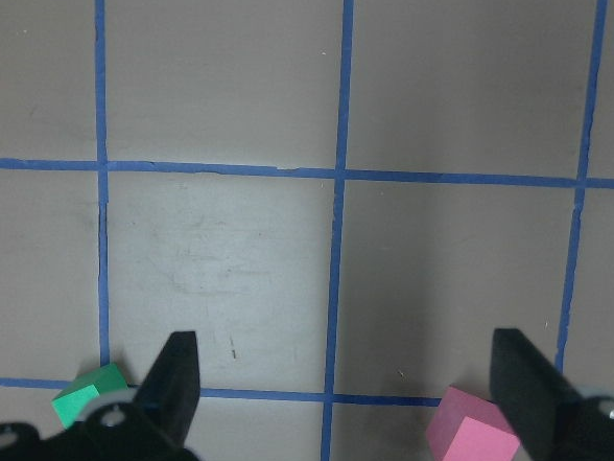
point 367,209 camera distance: 19.3 inches
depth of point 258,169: 19.2 inches
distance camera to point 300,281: 19.9 inches
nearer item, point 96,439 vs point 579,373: point 96,439
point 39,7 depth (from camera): 18.4 inches
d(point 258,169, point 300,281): 4.8 inches
